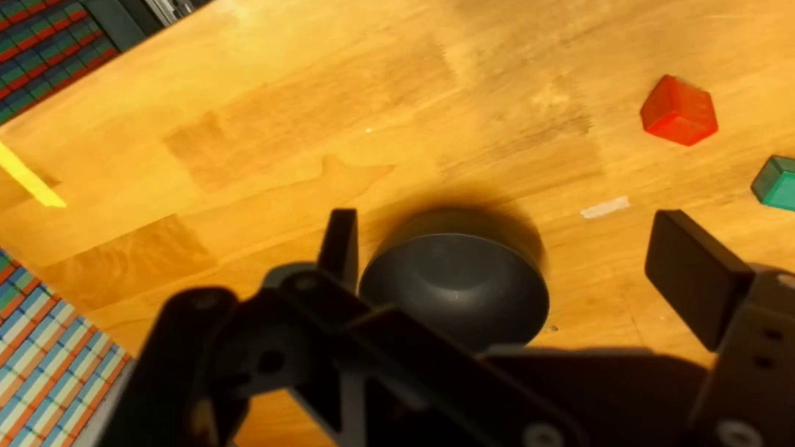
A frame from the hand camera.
**Question:** Which object has the greater depth, the bowl or the red block?
**Answer:** The bowl

